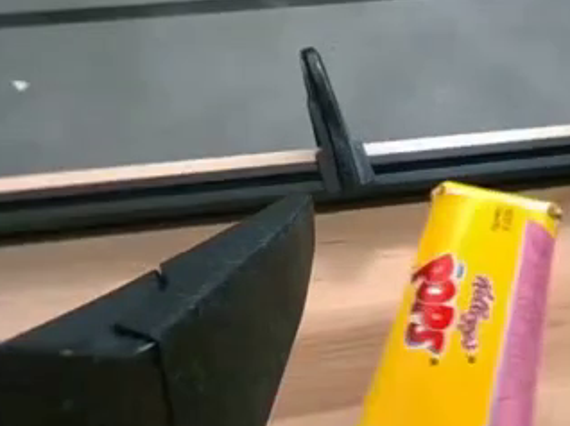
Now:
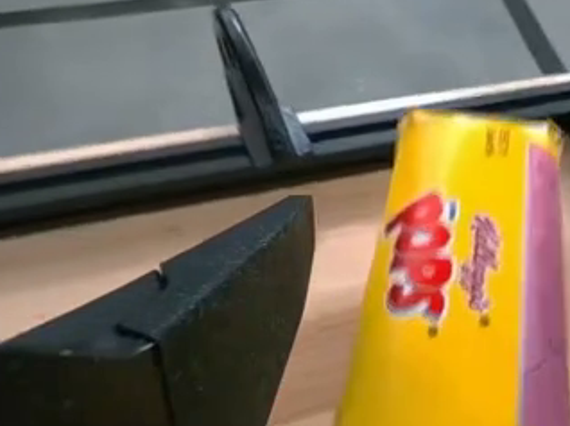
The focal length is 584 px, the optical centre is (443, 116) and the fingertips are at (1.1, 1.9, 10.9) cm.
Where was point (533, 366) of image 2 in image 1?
[503, 397]
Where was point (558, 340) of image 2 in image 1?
[527, 380]
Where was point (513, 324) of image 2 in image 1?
[492, 364]
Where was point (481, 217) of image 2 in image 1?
[481, 277]
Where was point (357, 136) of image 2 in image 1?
[415, 171]
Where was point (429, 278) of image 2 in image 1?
[436, 321]
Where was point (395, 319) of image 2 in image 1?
[408, 349]
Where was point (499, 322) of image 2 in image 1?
[482, 361]
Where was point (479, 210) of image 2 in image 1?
[480, 271]
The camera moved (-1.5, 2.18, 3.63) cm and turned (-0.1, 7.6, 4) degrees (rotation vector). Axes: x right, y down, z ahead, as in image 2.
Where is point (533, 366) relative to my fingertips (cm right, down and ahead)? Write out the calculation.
Same point in image 1: (503, 397)
Lens distortion: small
Corrected for the turn = (503, 397) rotated by (0.1, -7.6, -4) degrees = (445, 392)
Shift in x = 445 - 533 = -88 px
Pixels from centre = 445 - 443 = 2 px
Depth = (focal length × move right - pixels from centre × move ahead) / shift = (584 × (-1.5) - 2 × 3.63) / (-88) = (-876 - 7.26) / (-88) = -883.26 / (-88) = 10.0 cm
Right of the camera = (x - centre x) × depth / focal length = (533 - 443) × 10.0 / 584 = 1.5 cm
Down from the camera = (y - centre y) × depth / focal length = (366 - 116) × 10.0 / 584 = 4.3 cm
From the fingertips = (right, down, depth) - fingertips = (1.5, 4.3, 10.0) - (1.1, 1.9, 10.9) = (0.4, 2.4, -0.9) cm
Between the fingers? no
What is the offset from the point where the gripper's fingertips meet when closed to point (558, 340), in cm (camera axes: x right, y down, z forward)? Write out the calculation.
Same point in image 1: (527, 380)
Lens distortion: small
Corrected for the turn = (527, 380) rotated by (0.1, -7.6, -4) degrees = (467, 372)
Shift in x = 467 - 558 = -91 px
Pixels from centre = 467 - 443 = 24 px
Depth = (focal length × move right - pixels from centre × move ahead) / shift = (584 × (-1.5) - 24 × 3.63) / (-91) = (-876 - 87.12) / (-91) = -963.12 / (-91) = 10.6 cm
Right of the camera = (x - centre x) × depth / focal length = (558 - 443) × 10.6 / 584 = 2.1 cm
Down from the camera = (y - centre y) × depth / focal length = (340 - 116) × 10.6 / 584 = 4.1 cm
From the fingertips = (right, down, depth) - fingertips = (2.1, 4.1, 10.6) - (1.1, 1.9, 10.9) = (1.0, 2.2, -0.3) cm
Between the fingers? no
